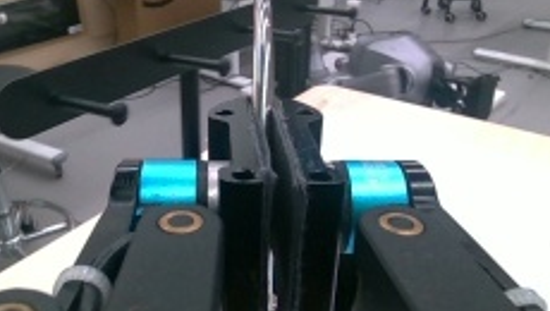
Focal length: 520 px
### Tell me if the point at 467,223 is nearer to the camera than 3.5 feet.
yes

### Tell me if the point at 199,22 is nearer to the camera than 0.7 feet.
no

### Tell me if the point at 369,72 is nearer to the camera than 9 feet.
yes

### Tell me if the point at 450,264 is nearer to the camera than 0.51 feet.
yes

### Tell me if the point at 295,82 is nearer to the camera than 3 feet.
no

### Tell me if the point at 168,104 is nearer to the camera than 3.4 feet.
no

